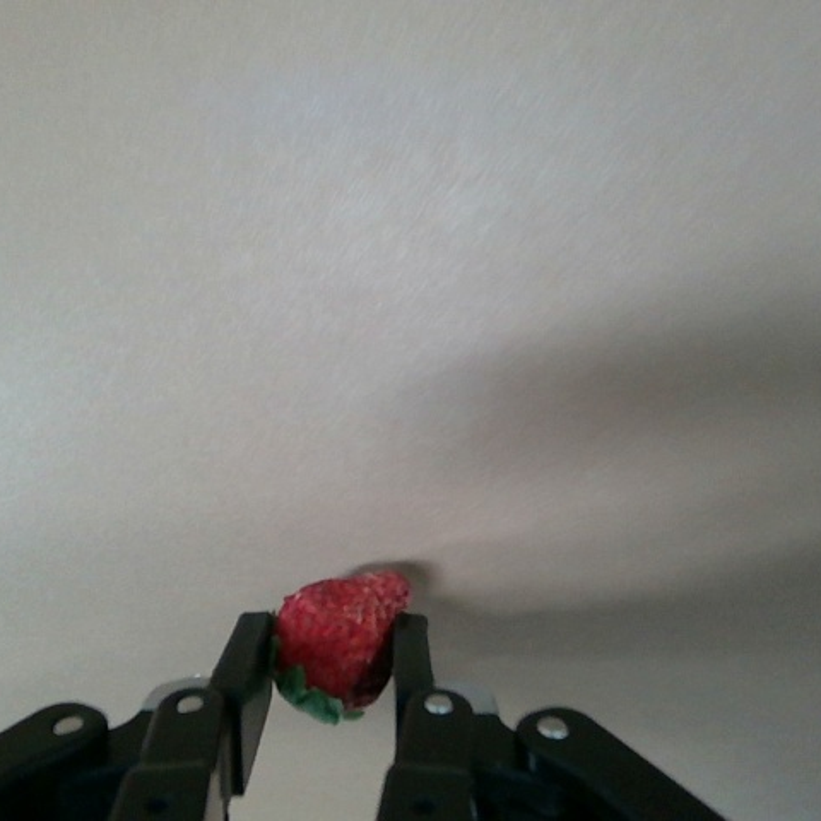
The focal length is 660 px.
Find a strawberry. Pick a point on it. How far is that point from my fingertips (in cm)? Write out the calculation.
Where the fingertips would meet: at (335, 654), depth ≈ 16.4 cm
Strawberry: at (336, 640), depth ≈ 14.4 cm
Ahead = object depth - fingertip depth = 14.4 - 16.4 = -2.0 cm
Right of the fingertips ≈ 0.1 cm
Down from the fingertips ≈ -1.0 cm
Total distance = √(ahead² + right² + down²) = √((-2.0)² + 0.1² + (-1.0)²) = 2.2 cm
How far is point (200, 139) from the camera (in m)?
0.173
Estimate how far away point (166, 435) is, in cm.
19.2
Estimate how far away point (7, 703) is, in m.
0.234
